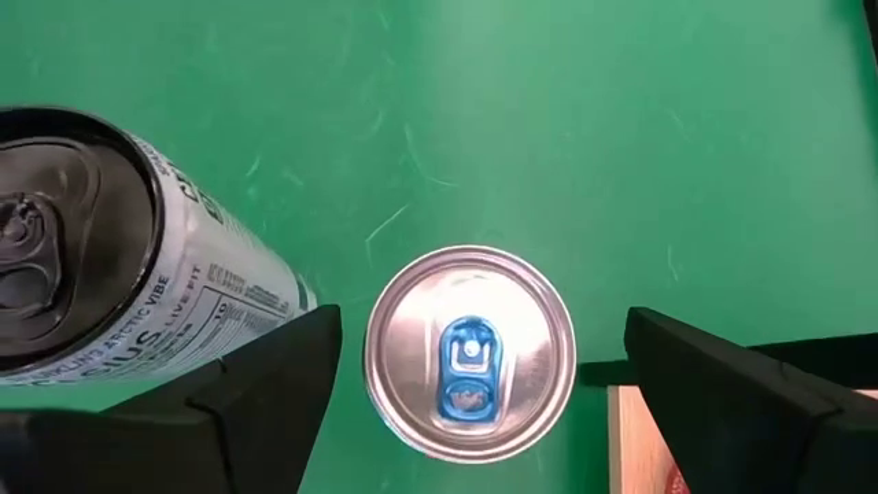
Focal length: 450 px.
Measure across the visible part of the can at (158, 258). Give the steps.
True size ≈ 5.3 cm
Edges: (158, 153), (158, 375)
Size in pixels = 375 - 153 = 222 px
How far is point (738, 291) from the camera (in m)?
0.262
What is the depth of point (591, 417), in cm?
23.7
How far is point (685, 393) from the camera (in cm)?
8.4
